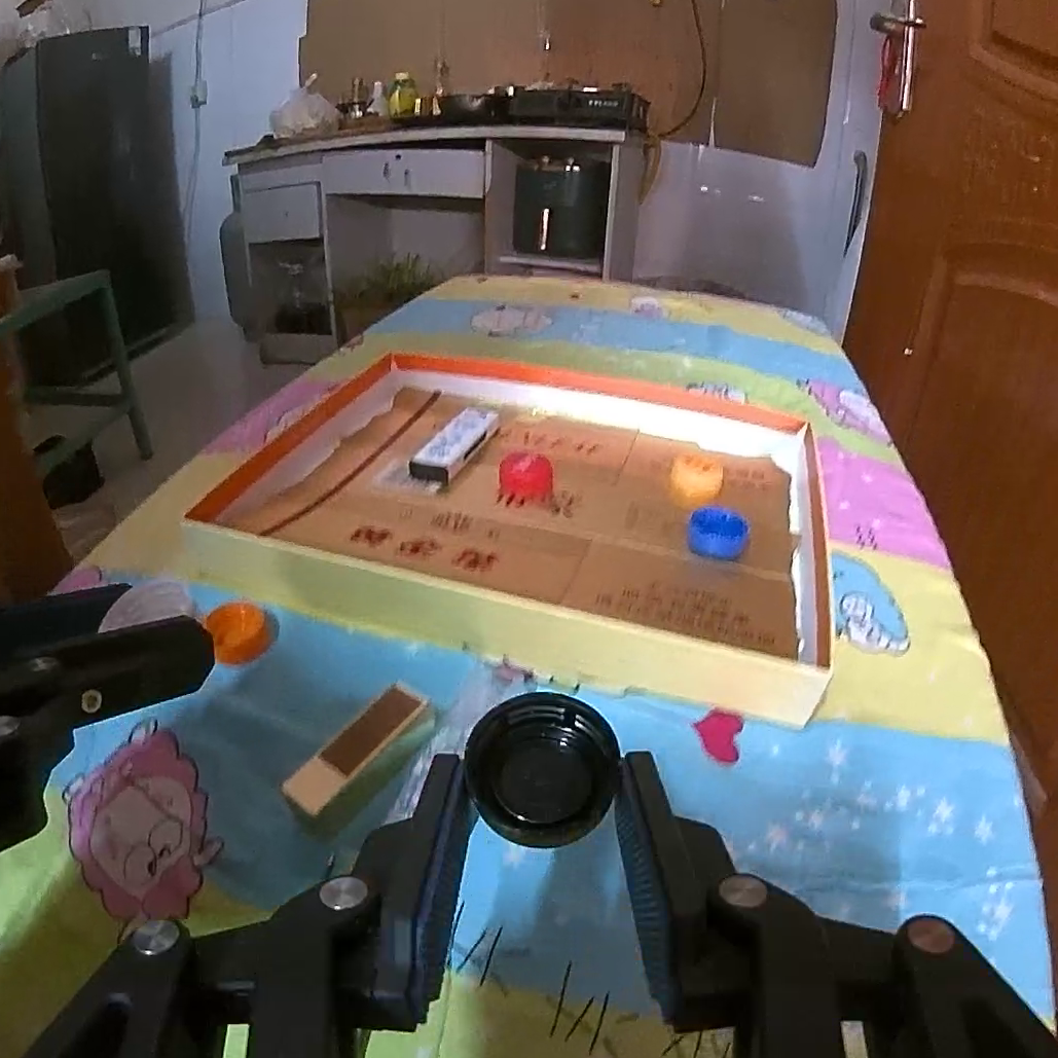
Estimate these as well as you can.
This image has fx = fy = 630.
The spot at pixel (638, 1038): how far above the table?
0.0 centimetres

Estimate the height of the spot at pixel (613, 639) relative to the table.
2.7 centimetres

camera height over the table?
19.3 centimetres

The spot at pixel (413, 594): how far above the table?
2.6 centimetres

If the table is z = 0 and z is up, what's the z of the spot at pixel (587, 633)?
2.7 centimetres

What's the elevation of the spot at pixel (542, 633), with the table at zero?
2.1 centimetres

